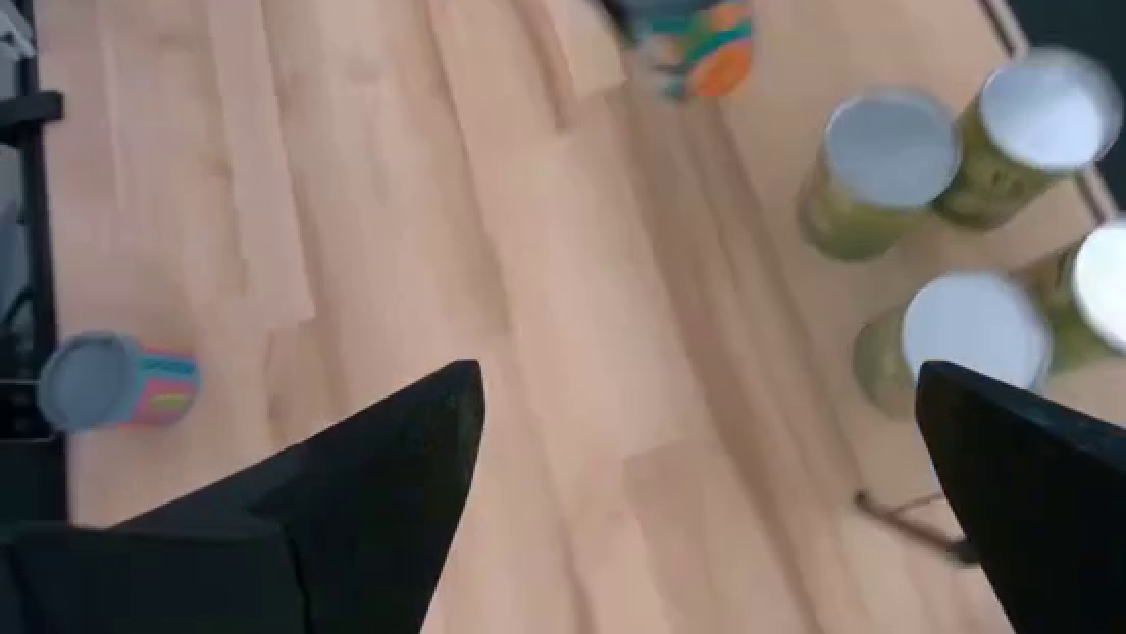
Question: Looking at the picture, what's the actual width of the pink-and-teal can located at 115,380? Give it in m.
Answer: 0.057 m.

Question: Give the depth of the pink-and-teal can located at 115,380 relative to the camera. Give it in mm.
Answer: 432 mm.

